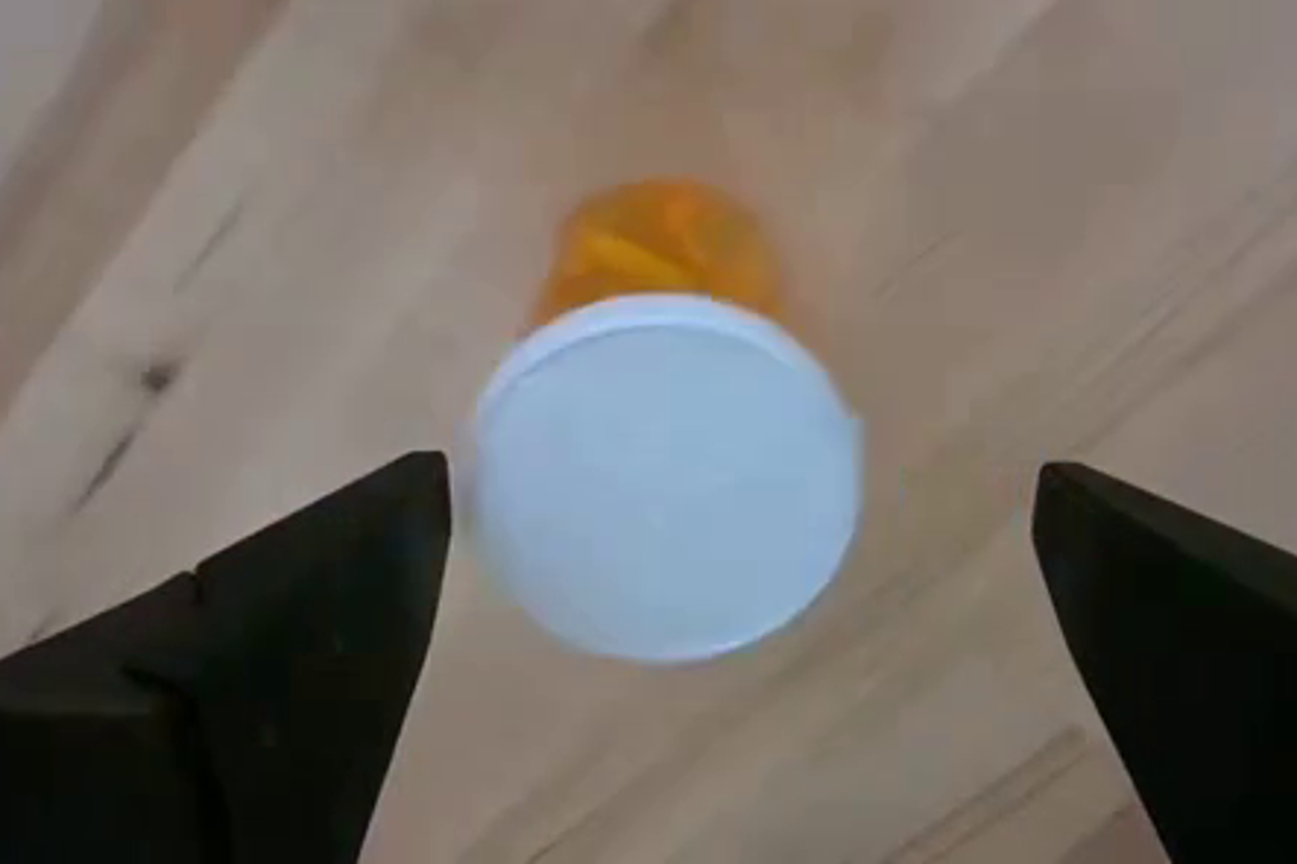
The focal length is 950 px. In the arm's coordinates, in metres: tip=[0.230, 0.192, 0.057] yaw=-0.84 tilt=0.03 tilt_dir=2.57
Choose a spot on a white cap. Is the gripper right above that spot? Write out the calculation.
White cap: at (660, 473)
Spot straight below the gripper: (758, 510)
Error right in the image ≈ -0.010 m
Error up in the image ≈ 0.008 m
Image right, in the arm's axes = (cos(yaw), sin(yaw)) = (cos(-0.84), sin(-0.84)) = (0.667, -0.745)
Image up, in the arm's axes = (-sin(yaw), cos(yaw)) = (0.745, 0.667)
Move = error right * image right + error up * image up = -0.010 * (0.667, -0.745) + 0.008 * (0.745, 0.667) = (-0.001, 0.013) m
New position = tip + move = (0.230, 0.192) + (-0.001, 0.013) = (0.229, 0.205) m
Length of the move = sqrt((-0.001)^2 + 0.013^2) = 0.013 m
Lined up (within 0.02 m)? 0.013 < 0.02, so yes
